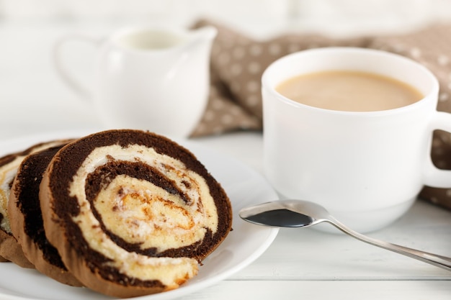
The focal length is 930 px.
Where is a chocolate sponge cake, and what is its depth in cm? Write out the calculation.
Location: (132, 211)
Opposite edges: (39, 187), (224, 236)
Apparent span = sqrt((224 - 39)^2 + (236 - 187)^2) = 191 px
Physical span: about 8.0 cm
Distance = focal length * physical span / apparent span = 930 * 8.0 / 191 = 39.0 cm
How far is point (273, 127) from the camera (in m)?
0.43
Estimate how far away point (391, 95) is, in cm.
44.7
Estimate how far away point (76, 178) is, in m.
0.39
